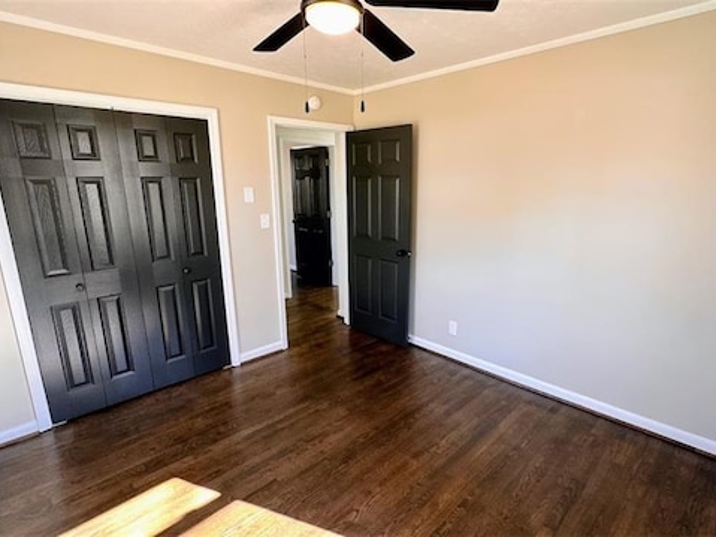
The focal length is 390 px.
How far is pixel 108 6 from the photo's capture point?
203 cm

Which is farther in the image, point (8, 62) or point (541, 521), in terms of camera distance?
point (8, 62)

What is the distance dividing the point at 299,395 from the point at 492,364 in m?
1.52

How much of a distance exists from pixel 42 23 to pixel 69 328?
174 centimetres

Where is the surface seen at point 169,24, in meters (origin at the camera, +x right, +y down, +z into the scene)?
(-1.04, -1.36, 2.23)

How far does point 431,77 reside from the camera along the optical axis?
3.06 metres

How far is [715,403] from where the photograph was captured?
6.74ft

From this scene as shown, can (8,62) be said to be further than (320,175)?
No

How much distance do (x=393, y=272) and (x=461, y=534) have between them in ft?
7.19

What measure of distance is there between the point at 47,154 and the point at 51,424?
5.38 ft

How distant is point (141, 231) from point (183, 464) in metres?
1.51

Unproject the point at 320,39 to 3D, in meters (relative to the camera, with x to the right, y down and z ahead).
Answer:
(-0.22, -1.40, 2.40)

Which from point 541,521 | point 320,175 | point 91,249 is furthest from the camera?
point 320,175

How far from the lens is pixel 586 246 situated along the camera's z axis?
94.3 inches

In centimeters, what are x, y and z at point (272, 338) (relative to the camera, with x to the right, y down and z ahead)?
(-75, 63, 354)

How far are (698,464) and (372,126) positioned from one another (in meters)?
3.32

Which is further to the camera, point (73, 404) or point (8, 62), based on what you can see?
point (73, 404)

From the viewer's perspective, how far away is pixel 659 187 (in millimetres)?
2076

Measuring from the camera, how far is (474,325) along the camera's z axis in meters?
3.14

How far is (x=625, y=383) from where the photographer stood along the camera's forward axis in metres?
2.37

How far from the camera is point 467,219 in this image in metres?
3.03

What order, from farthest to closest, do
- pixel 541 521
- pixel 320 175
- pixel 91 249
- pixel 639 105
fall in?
pixel 320 175, pixel 91 249, pixel 639 105, pixel 541 521

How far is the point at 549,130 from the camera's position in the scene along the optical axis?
246 cm
